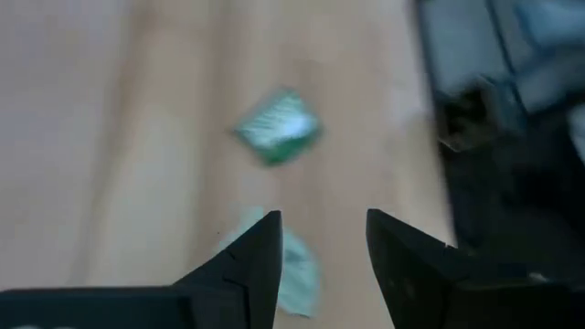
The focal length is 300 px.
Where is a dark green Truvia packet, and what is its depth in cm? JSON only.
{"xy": [279, 131], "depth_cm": 18.8}
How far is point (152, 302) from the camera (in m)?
0.035
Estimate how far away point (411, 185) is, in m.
0.217
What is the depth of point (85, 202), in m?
0.139
